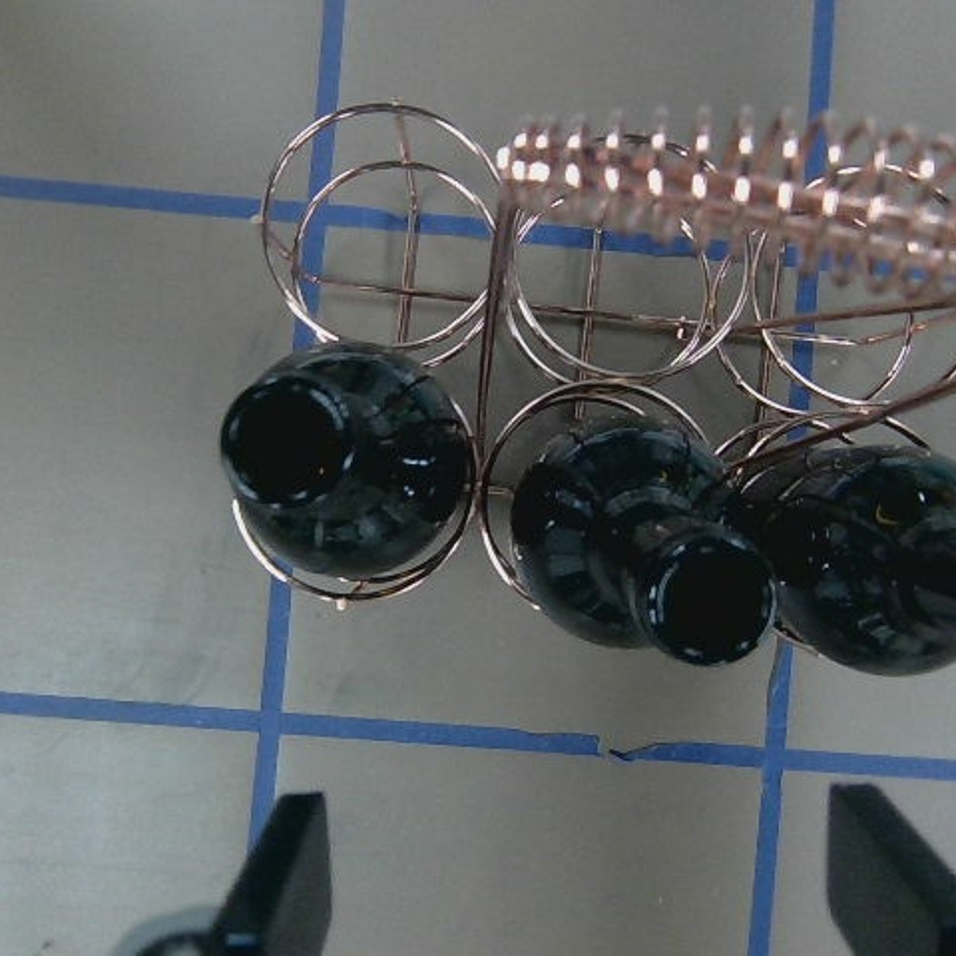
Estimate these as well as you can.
How far is it from the fingertips to the bottle at (347,459)? Report lengths in centimetres. Answer in a sentence.
From the end effector fingertips to the bottle at (347,459) it is 7.9 cm.

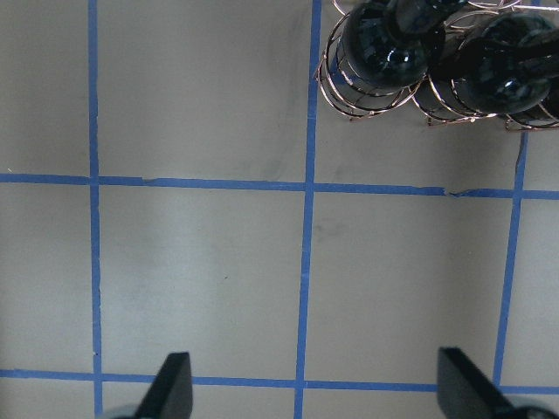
How far is it from the fingertips to the bottle at (500,72)? Report lengths in centimetres. Answer in a sentence.
From the end effector fingertips to the bottle at (500,72) it is 24.0 cm.

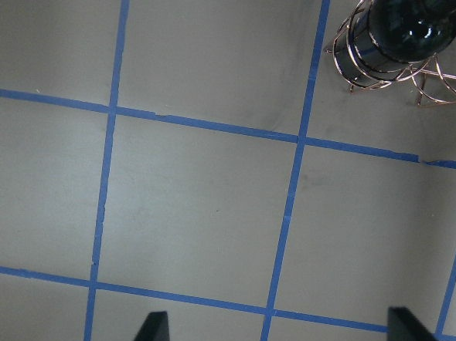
How far is it from the fingertips to the bottle at (396,34)? Report lengths in centimetres. Answer in a sentence.
From the end effector fingertips to the bottle at (396,34) it is 24.2 cm.

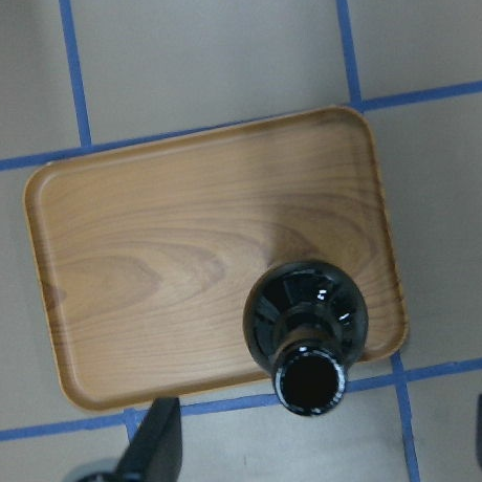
How far is it from the fingertips to the bottle? Report lengths in centimetres. Answer in a sentence.
From the end effector fingertips to the bottle it is 11.0 cm.

